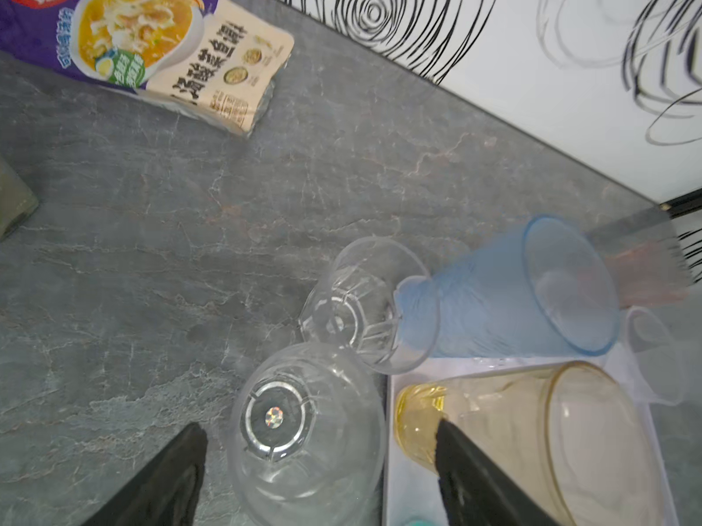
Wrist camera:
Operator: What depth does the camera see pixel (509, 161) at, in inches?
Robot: Roughly 18.9 in from the viewpoint.
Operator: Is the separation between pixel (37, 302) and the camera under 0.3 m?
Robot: yes
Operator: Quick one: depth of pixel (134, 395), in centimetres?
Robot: 18.4 cm or so.
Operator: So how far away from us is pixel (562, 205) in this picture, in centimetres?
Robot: 50.7 cm from the camera.
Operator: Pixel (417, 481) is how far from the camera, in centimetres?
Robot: Roughly 25.3 cm.
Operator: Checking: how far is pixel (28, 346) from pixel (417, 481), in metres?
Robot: approx 0.299 m
